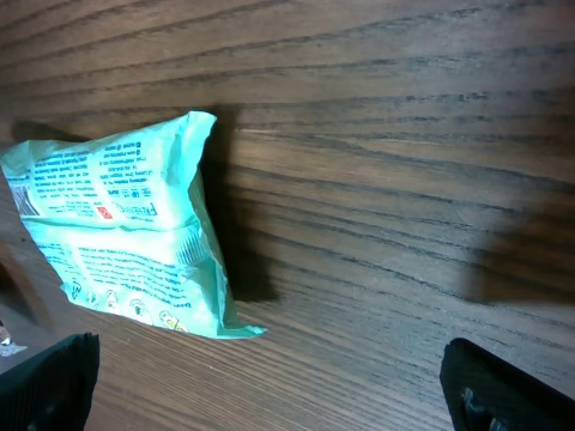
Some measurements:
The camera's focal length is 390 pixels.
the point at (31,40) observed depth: 14.2 cm
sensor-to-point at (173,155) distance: 10.8 cm
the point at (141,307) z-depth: 14.7 cm
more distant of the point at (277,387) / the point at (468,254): the point at (277,387)
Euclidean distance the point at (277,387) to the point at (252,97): 12.1 cm
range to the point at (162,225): 11.9 cm
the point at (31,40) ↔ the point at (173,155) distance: 8.8 cm
